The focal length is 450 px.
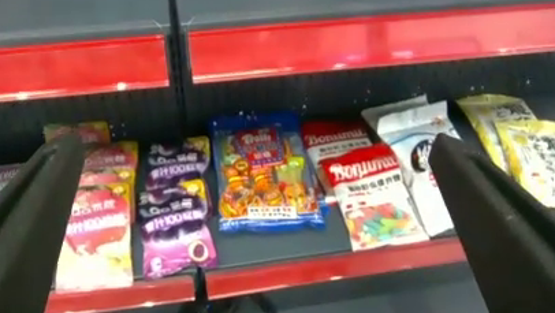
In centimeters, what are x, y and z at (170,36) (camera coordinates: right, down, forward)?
(-8.5, -9.4, 34.5)

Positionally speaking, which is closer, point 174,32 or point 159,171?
point 174,32

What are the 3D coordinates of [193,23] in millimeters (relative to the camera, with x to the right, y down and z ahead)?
(-65, -101, 340)

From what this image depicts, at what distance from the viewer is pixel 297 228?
68.8cm

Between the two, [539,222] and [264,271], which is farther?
[264,271]

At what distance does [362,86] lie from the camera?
838 millimetres

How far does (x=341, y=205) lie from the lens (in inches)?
28.11

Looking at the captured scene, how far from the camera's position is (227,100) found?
2.567ft

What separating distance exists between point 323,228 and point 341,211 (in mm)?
44

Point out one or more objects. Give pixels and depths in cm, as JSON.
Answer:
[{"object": "packets", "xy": [260, 174], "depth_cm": 72.1}]

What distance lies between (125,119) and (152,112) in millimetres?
51

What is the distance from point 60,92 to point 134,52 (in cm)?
6.7

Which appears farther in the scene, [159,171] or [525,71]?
[525,71]

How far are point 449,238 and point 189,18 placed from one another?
555 mm

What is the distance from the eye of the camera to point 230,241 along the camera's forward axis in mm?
668

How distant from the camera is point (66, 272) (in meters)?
0.611

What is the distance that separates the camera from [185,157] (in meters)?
0.756

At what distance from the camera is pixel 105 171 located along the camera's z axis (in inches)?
27.97
